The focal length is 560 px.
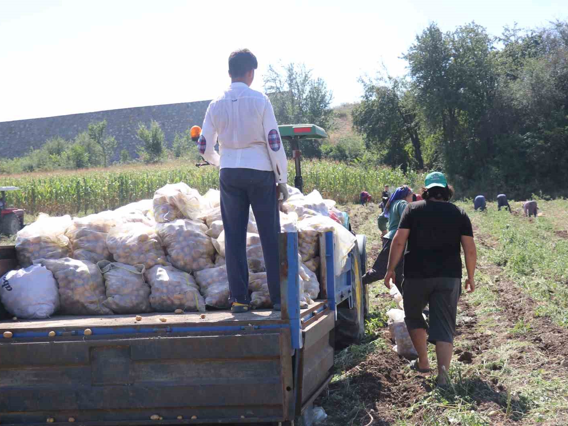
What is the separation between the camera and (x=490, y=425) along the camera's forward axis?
3.76m

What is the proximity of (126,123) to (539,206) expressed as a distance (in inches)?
1765

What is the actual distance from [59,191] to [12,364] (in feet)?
74.6

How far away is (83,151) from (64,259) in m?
48.4

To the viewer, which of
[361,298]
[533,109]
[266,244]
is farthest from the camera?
[533,109]

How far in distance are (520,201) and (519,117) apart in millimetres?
6888

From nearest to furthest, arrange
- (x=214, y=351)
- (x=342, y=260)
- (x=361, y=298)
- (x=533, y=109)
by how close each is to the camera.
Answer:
(x=214, y=351), (x=342, y=260), (x=361, y=298), (x=533, y=109)

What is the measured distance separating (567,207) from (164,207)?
2133cm

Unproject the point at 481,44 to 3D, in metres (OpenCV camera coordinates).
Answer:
(12.84, -10.99, 36.90)

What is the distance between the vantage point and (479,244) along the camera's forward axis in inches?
510

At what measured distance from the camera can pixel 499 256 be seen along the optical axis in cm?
1060

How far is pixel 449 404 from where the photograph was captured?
13.6 feet

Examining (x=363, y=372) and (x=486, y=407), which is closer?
(x=486, y=407)

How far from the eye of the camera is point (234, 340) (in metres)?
3.08

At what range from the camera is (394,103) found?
42.8 meters

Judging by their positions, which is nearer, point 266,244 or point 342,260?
point 266,244

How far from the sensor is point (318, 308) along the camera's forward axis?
3.86 meters

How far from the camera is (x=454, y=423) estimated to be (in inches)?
151

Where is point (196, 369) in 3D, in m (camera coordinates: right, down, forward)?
(-0.48, 0.86, 3.12)

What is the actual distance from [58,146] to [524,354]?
54.4 metres

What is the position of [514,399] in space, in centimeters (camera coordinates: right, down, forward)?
(170, 138, 420)

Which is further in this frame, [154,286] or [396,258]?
[396,258]

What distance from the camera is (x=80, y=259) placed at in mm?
4182
